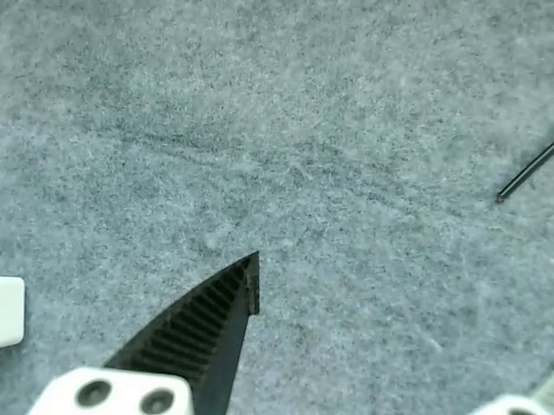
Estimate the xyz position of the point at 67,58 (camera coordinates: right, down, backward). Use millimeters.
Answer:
(-101, -72, -189)

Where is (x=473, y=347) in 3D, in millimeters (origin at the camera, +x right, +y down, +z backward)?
(79, 56, -158)

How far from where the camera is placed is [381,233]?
16.6 cm

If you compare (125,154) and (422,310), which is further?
(125,154)

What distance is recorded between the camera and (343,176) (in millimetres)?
170

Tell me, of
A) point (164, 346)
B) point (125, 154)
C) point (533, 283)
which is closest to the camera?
point (164, 346)

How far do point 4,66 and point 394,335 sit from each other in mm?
221

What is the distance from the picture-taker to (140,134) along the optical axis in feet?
0.59

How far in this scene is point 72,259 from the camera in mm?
176

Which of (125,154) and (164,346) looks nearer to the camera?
(164,346)

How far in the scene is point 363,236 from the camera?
16.6 cm

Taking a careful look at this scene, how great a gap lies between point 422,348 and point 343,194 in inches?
2.79

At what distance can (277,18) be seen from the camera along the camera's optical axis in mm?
182

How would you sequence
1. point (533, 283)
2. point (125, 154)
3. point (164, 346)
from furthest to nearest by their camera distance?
point (125, 154), point (533, 283), point (164, 346)

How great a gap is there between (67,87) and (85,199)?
0.06 m

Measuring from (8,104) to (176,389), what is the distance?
0.594 ft

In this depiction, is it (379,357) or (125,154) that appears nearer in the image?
(379,357)

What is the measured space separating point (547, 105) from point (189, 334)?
0.565ft

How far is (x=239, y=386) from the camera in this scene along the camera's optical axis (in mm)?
163

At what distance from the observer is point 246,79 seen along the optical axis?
0.18m

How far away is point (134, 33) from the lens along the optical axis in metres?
0.19

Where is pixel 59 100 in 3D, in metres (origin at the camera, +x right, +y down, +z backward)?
(-0.103, -0.051, -0.186)

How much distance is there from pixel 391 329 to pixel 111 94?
16.4cm
